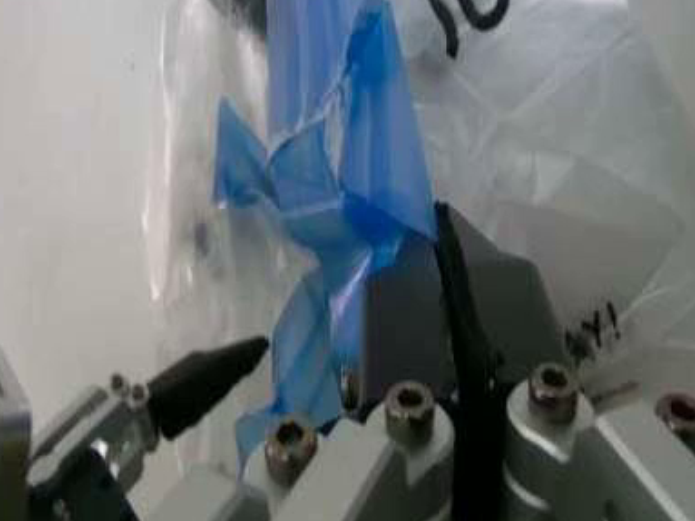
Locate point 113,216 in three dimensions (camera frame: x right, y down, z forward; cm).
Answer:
(-17.9, -2.5, 45.9)

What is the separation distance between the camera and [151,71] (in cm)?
41.4

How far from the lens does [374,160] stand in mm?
133

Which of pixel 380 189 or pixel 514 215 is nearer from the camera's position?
pixel 380 189

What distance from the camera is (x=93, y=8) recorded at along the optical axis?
1.380 ft

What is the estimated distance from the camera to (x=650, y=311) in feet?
0.870

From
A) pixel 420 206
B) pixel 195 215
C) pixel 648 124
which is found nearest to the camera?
pixel 420 206

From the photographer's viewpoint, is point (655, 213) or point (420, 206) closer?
point (420, 206)

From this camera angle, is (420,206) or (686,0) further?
(686,0)

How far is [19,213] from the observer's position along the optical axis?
49.8 centimetres

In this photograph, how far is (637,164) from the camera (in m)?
0.255

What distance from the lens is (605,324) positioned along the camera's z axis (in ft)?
0.907

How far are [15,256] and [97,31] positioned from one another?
0.595ft

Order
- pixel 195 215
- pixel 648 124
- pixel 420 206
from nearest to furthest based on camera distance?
pixel 420 206 < pixel 648 124 < pixel 195 215

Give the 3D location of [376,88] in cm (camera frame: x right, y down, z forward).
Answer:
(0.7, -3.0, 13.7)

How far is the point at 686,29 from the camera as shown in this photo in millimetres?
282

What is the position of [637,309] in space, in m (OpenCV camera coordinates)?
(0.136, 0.017, 0.268)

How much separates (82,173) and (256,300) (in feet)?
0.588

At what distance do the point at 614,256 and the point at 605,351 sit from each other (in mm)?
36

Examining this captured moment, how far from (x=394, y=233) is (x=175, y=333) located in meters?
0.304

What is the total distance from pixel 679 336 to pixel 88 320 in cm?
43.4

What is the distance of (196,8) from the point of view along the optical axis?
1.184 feet

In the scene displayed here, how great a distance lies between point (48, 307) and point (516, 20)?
0.427 metres
